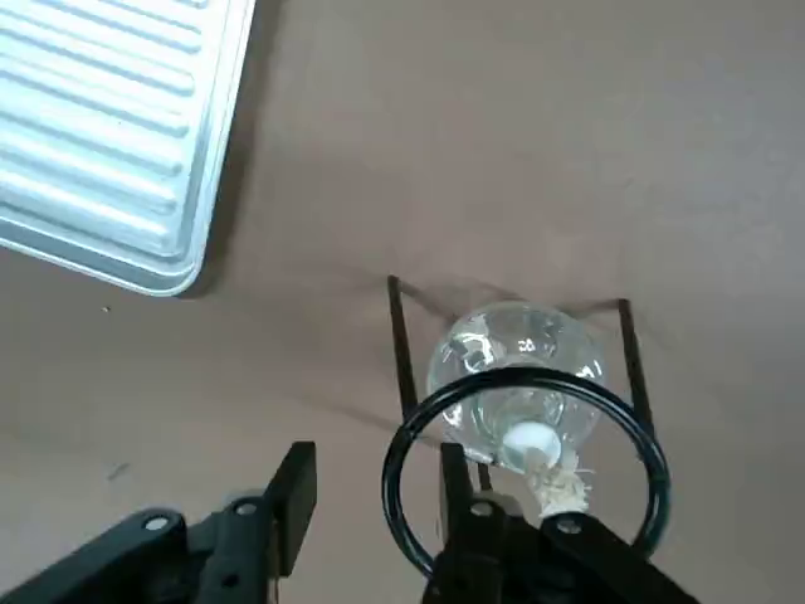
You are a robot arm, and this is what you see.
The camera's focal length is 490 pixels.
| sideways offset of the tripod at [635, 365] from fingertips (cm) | right 12.2 |
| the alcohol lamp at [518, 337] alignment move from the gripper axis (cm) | right 5.6, then up 3.1 |
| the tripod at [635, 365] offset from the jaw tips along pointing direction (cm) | 9.1 |
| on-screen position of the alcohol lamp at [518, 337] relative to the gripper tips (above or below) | above |
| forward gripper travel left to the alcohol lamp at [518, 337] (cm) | 6.0 |
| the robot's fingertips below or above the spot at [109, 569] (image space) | above |
